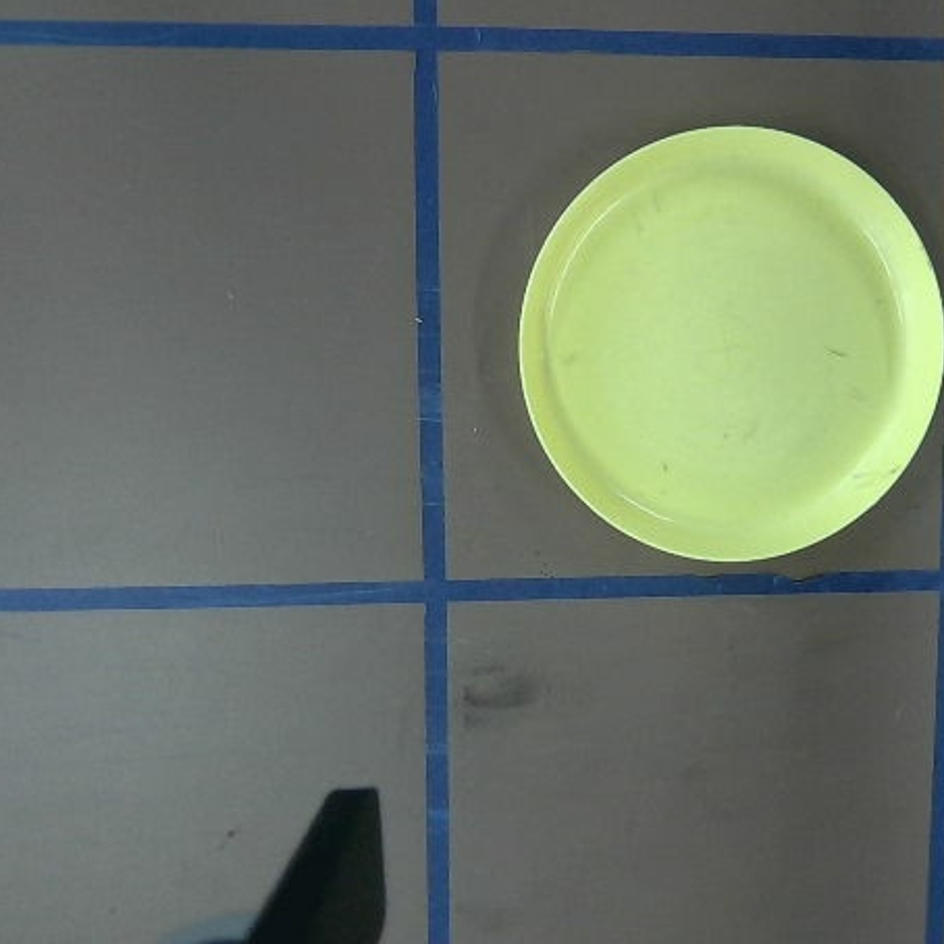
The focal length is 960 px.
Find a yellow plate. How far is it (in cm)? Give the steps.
Pixel: (735, 342)
Edges: (731, 127), (731, 562)
Span in the image = 562 − 127 = 435 px
True span ≈ 18.9 cm
Distance from the camera = focal length × true span / span in the image = 960 × 18.9 / 435 = 41.7 cm
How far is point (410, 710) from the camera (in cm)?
43.7
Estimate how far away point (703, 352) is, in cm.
42.9
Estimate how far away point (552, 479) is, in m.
0.432
